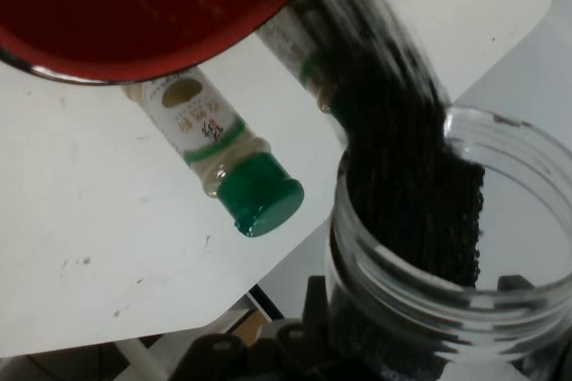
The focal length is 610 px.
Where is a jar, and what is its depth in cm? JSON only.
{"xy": [239, 173], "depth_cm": 27.7}
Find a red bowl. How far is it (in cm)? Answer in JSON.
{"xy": [82, 34], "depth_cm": 19.3}
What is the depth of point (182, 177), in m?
0.431
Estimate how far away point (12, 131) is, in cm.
28.2
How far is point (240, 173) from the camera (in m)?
0.277
